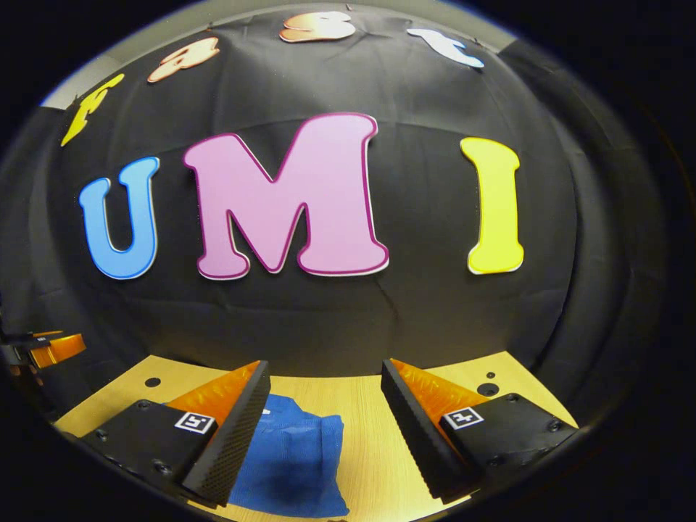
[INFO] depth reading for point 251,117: 13 in.
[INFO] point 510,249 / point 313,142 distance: 17 in.
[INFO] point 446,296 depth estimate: 17 in.
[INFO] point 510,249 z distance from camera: 16 in.
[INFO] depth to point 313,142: 13 in.
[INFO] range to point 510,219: 15 in.
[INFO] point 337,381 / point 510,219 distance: 22 in.
